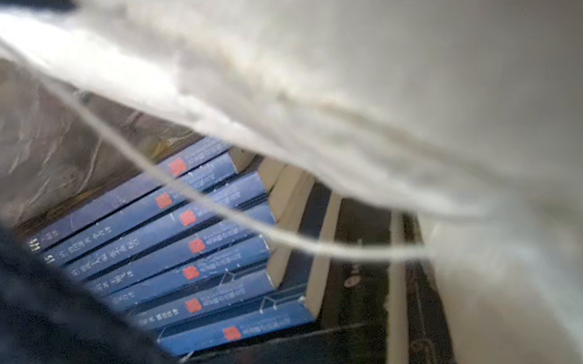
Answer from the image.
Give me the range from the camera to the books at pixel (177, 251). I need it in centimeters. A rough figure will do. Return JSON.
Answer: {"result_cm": 17}
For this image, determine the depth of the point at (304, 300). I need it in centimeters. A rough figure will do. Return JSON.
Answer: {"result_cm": 16}
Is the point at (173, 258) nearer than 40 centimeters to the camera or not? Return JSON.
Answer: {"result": true}
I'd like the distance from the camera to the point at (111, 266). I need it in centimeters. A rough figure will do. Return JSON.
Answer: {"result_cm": 18}
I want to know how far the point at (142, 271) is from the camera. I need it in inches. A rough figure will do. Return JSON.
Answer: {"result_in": 7}
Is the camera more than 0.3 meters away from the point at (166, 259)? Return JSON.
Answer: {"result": false}
